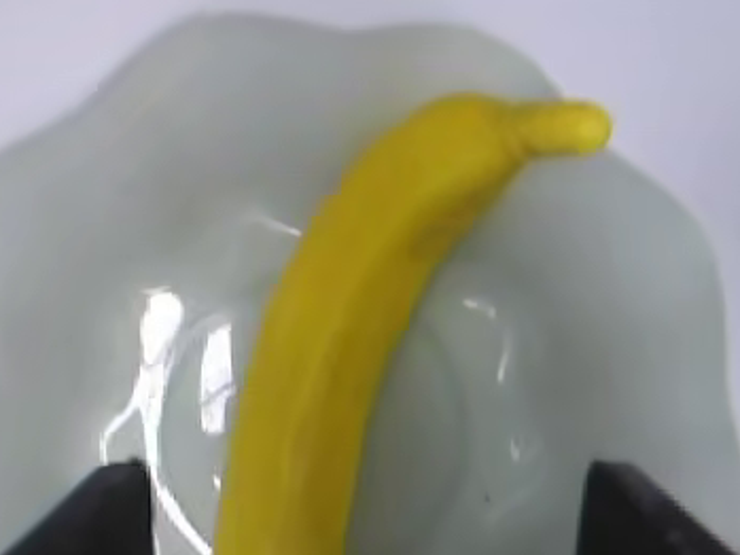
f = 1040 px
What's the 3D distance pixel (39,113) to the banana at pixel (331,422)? 13.5cm
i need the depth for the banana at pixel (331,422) 28.6cm
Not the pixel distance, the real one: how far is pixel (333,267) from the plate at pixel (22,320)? 8.5cm
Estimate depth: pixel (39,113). 32.2cm
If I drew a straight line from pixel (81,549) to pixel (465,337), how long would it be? 23.3cm
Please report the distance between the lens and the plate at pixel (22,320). 28.0cm
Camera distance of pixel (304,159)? 28.2cm
